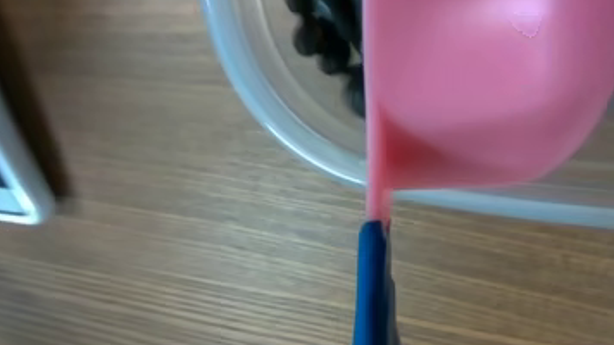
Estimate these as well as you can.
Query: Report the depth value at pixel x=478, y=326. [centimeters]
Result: 21.6
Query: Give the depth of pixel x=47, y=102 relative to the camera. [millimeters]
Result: 275
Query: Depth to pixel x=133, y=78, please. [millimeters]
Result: 243
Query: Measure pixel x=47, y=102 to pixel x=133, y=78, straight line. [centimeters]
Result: 5.7
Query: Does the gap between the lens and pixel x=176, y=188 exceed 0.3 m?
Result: no
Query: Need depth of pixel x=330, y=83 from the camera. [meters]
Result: 0.130
